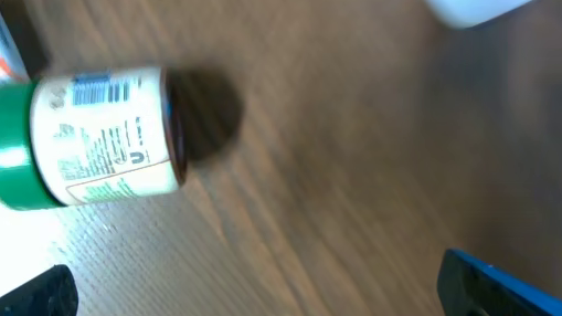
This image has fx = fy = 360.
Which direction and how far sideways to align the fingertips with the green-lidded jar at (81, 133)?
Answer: left: 0.074 m
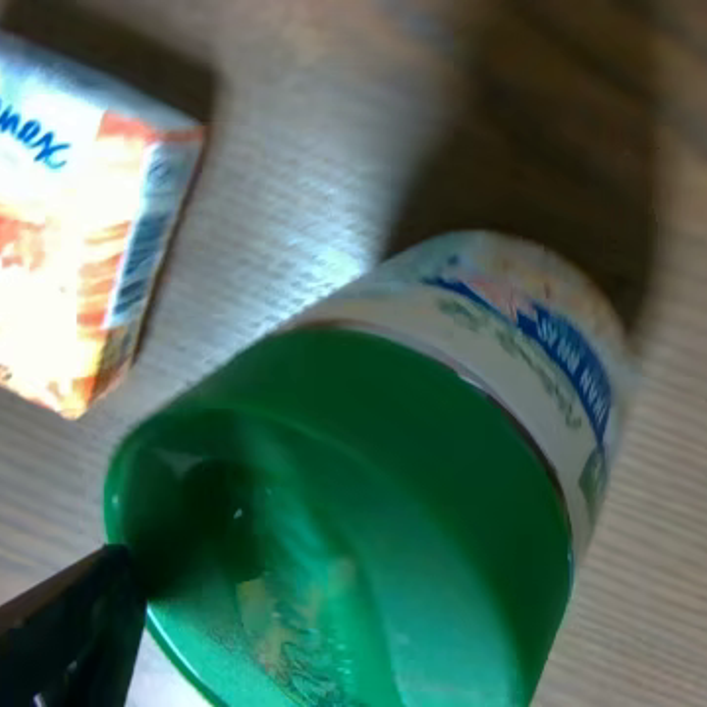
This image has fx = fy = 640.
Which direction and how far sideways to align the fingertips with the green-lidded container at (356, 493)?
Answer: left: 0.011 m
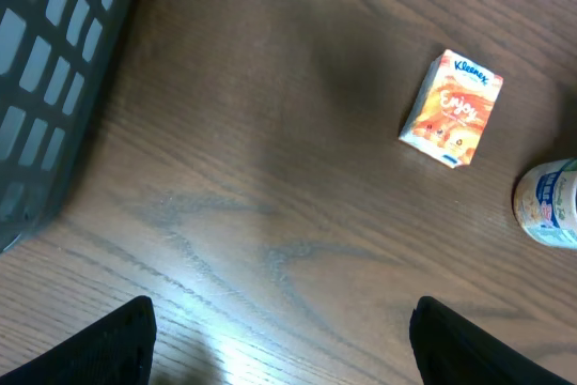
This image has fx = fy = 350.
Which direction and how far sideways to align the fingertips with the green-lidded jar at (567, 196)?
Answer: right: 0.192 m
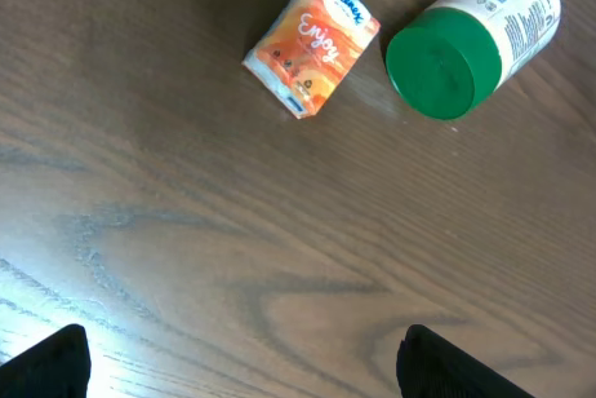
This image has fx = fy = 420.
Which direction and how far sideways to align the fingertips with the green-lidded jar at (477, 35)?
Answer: right: 0.132 m
